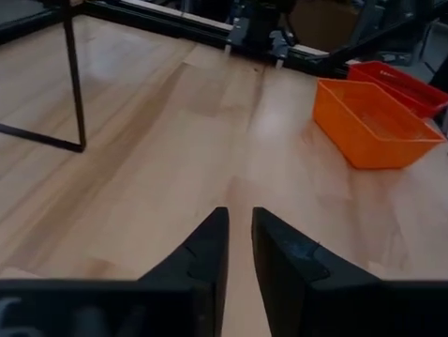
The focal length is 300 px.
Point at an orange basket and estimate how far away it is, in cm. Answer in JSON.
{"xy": [390, 148], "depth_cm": 35.9}
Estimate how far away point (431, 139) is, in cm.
38.7
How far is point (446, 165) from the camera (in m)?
0.448
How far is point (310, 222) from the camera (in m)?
0.300
